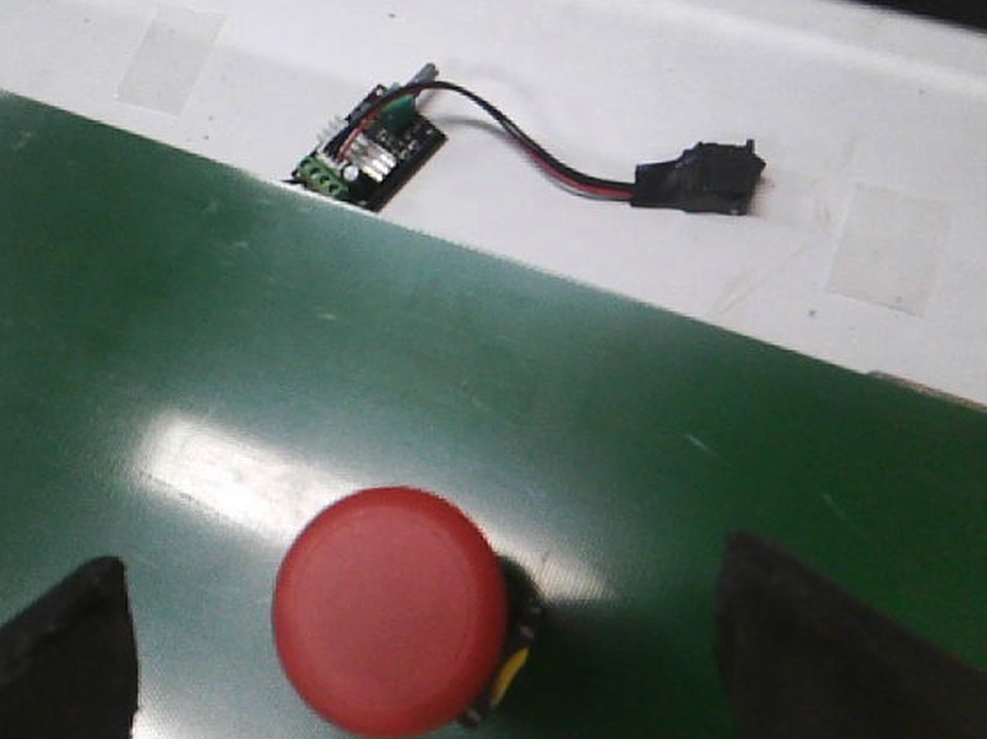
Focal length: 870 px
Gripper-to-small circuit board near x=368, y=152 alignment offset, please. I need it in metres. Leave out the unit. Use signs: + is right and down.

[-0.02, -0.04]

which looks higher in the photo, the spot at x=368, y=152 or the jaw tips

the spot at x=368, y=152

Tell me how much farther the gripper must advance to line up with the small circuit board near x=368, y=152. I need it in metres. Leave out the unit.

0.22

